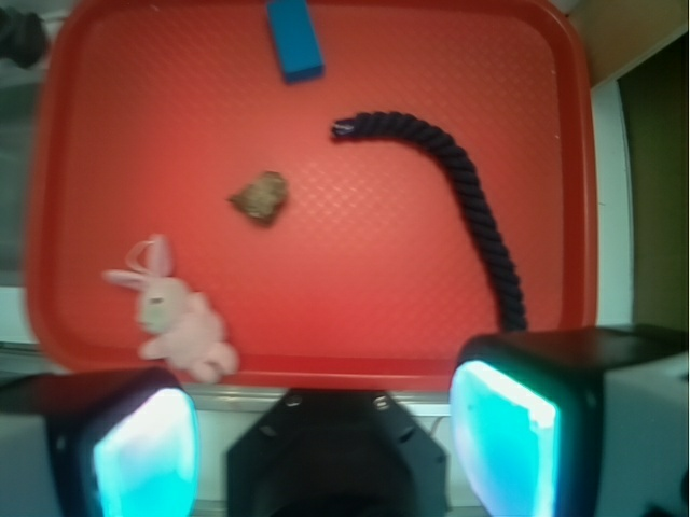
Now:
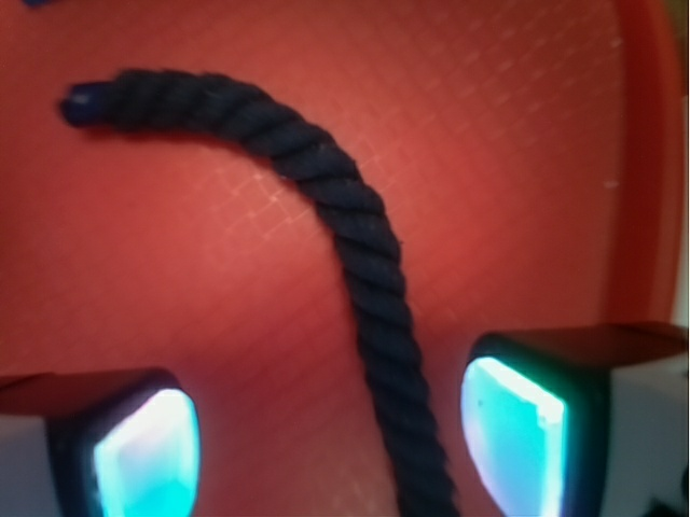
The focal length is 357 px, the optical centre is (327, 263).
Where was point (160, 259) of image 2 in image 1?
[377, 192]
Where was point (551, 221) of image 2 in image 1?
[535, 155]
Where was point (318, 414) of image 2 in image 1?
[452, 250]
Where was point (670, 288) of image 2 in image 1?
[595, 174]
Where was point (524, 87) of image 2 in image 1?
[513, 101]
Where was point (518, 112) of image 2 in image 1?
[512, 112]
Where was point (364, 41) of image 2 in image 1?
[444, 93]
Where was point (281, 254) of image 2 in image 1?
[426, 184]
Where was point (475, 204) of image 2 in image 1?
[502, 152]
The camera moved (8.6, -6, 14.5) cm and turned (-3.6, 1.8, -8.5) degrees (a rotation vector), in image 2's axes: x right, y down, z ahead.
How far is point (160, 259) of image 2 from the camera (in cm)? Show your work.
In image 1: (377, 192)
Lens distortion: small
With the camera's turn undone = (377, 192) rotated by (3.6, -1.8, 8.5) degrees = (378, 176)
Parallax in x = 378 - 160 = 218 px
Pixels from centre = 378 - 327 = 51 px
Depth = (focal length · move right - pixels from centre · move ahead) / parallax = (357 · 8.6 - 51 · 14.5) / 218 = (3070.2 - 739.5) / 218 = 2330.7 / 218 = 10.7 cm
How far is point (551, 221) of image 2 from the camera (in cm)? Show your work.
In image 1: (535, 155)
Lens distortion: too large to triangulate
Estimated depth ≈ 11.2 cm
